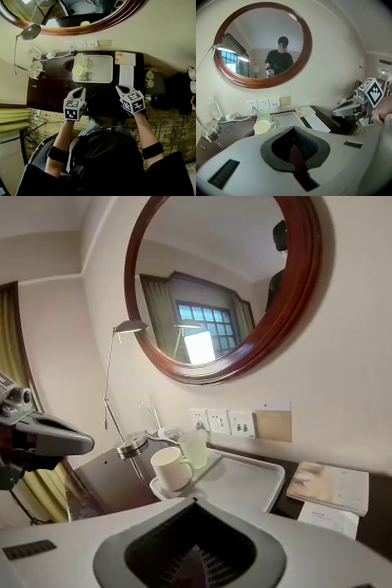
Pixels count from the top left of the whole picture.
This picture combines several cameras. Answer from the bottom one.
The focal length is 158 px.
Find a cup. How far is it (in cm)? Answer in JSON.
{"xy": [168, 468], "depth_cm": 37.4}
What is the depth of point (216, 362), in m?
0.453
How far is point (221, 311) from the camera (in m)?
0.383
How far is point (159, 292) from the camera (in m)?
0.503
